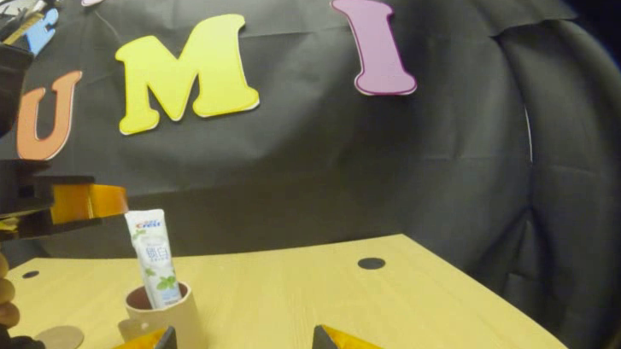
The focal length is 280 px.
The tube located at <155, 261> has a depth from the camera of 22.7 cm.
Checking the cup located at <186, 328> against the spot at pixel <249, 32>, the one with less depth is the cup located at <186, 328>.
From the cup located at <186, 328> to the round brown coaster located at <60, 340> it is 23.6 cm.
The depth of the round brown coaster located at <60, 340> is 18.5 cm.
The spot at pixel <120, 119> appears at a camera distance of 53.9 cm.
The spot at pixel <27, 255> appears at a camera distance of 49.9 cm.
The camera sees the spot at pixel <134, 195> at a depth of 53.5 cm.
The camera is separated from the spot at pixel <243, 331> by 28.6 cm.
